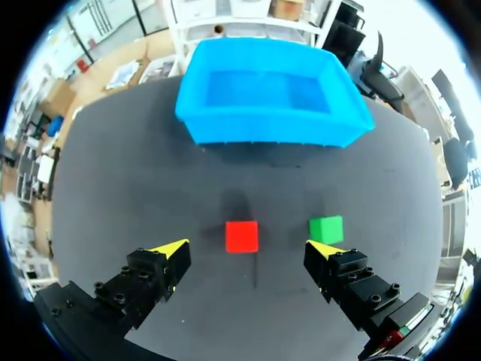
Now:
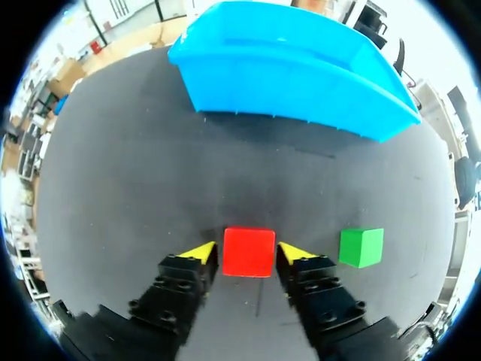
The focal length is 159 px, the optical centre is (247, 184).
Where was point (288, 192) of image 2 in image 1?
[266, 197]
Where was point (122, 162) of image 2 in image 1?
[142, 185]
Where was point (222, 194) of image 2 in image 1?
[222, 202]
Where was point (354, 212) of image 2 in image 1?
[319, 206]
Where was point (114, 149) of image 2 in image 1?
[133, 175]
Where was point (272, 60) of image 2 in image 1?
[245, 112]
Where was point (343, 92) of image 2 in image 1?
[299, 122]
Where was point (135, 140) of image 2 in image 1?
[151, 168]
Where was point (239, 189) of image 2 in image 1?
[232, 197]
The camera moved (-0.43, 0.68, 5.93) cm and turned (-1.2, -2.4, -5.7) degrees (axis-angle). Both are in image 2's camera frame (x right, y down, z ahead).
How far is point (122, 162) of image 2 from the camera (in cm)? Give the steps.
In image 1: (142, 185)
Lens distortion: too large to triangulate
Depth by eye ≈ 11.9 cm
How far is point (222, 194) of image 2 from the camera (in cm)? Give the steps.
In image 1: (222, 202)
Lens distortion: small
Without the rotation = (222, 202) rotated by (1.2, 2.4, 5.7) degrees = (227, 196)
Parallax in x = 227 - 222 = 5 px, too small to triangulate
Depth by eye ≈ 12.0 cm
